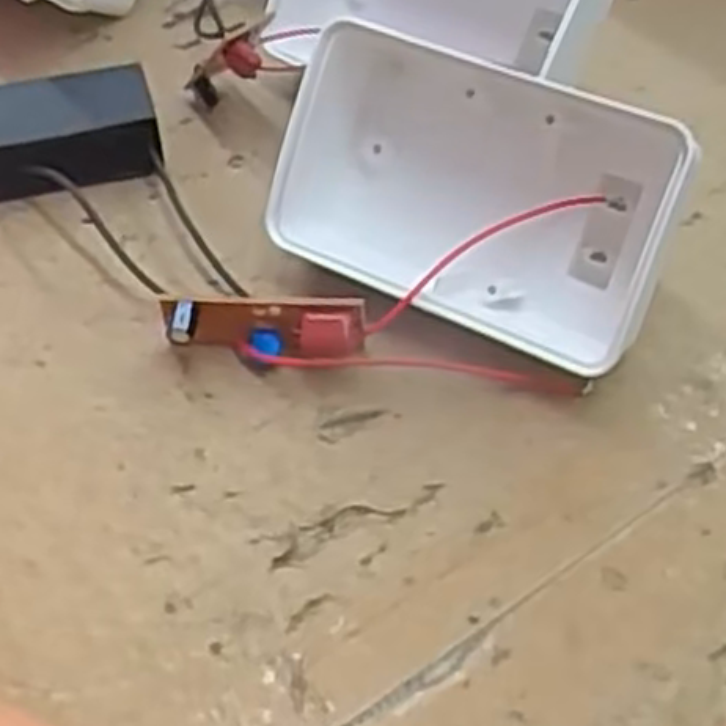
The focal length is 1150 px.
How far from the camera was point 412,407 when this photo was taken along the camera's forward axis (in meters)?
0.252

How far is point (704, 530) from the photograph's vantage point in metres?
0.229

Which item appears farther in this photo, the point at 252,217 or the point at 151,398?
the point at 252,217

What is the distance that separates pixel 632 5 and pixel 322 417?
196 mm

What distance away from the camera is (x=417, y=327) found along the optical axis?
25.8 centimetres

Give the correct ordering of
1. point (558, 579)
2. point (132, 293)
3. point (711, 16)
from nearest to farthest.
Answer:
point (558, 579)
point (132, 293)
point (711, 16)

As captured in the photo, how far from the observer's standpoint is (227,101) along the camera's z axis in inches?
13.04

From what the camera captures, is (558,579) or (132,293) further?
(132,293)

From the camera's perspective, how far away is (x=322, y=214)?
277 millimetres

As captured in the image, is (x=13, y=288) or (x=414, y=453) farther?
(x=13, y=288)

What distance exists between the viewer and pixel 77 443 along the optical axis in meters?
0.247

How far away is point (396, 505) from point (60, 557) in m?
0.067

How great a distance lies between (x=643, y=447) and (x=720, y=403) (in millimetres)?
22

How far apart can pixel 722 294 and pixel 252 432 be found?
117 mm

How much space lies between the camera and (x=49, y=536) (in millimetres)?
232

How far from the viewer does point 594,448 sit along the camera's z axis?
243 millimetres

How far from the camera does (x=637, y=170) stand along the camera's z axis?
253mm

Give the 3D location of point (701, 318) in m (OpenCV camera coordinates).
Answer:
(0.080, -0.011, 0.269)

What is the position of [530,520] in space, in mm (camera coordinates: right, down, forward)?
(34, 32, 232)

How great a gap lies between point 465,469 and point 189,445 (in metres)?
0.059

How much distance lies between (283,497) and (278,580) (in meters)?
0.019

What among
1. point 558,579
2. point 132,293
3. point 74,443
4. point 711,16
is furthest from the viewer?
point 711,16

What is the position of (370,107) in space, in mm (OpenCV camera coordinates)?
(2, -62, 276)
